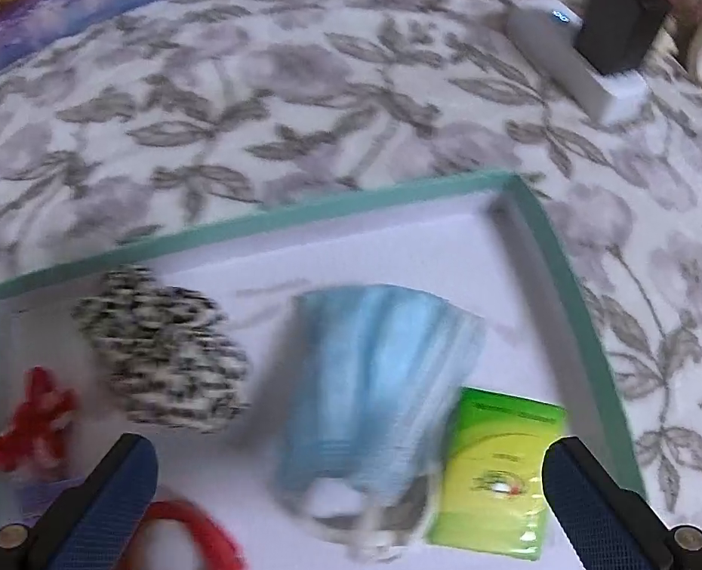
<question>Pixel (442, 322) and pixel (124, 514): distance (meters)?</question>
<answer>0.139 m.</answer>
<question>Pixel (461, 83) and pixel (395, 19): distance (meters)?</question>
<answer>0.083 m.</answer>
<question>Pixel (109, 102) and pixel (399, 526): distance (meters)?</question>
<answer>0.326 m.</answer>
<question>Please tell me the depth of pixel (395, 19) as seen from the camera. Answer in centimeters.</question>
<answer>31.2 cm.</answer>
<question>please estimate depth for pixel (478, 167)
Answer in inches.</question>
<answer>10.0 in.</answer>
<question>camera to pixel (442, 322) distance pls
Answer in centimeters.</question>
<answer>18.6 cm.</answer>
